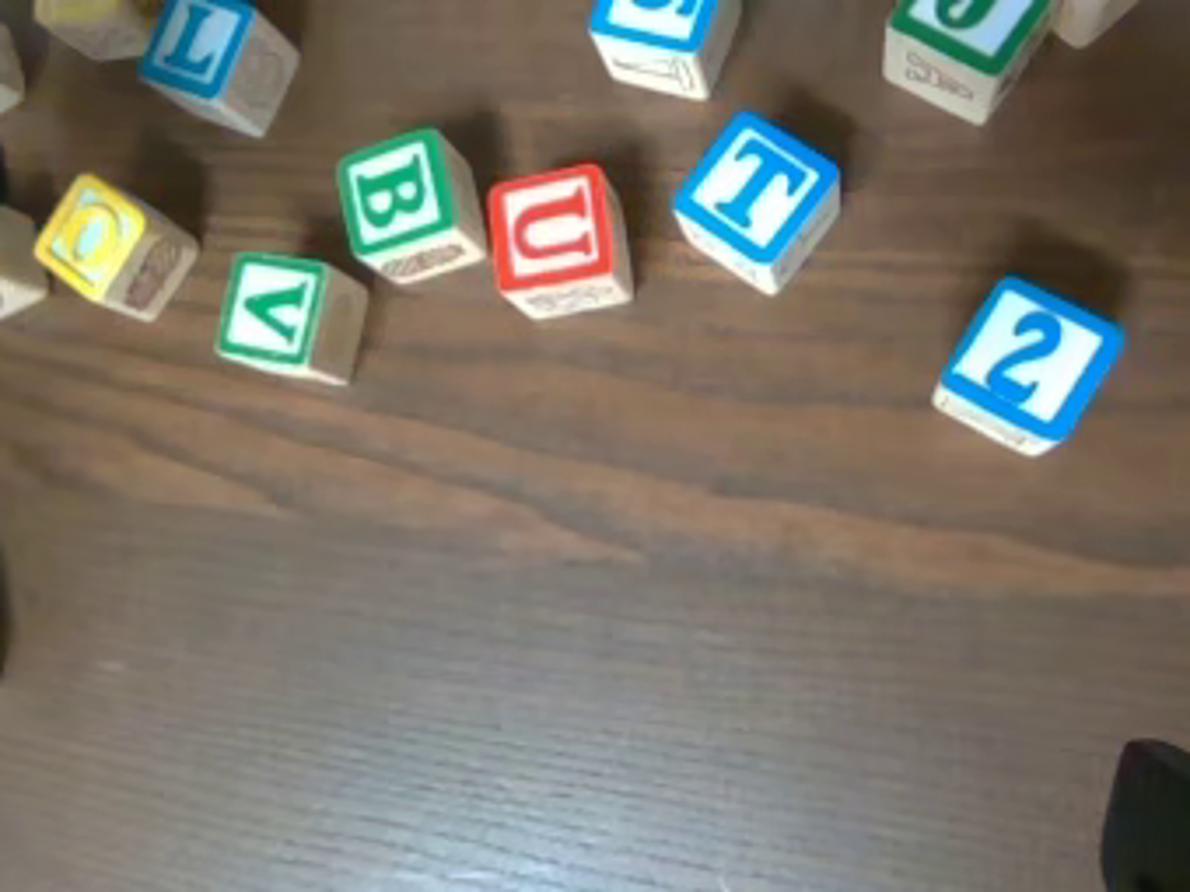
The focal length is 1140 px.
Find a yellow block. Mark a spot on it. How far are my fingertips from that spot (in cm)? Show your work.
Where the fingertips would meet: at (487, 873), depth ~ 9.5 cm
Yellow block: at (92, 232), depth ~ 33.2 cm
Forward = object depth - fingertip depth = 33.2 - 9.5 = 23.7 cm
Right of the fingertips ~ -11.6 cm
Down from the fingertips ~ -10.1 cm
Distance = sqrt(forward**2 + right**2 + down**2) = sqrt(23.7**2 + (-11.6)**2 + (-10.1)**2) = 28.3 cm
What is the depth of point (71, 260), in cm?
33.4
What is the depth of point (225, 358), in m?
0.317
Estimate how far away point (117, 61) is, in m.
0.374
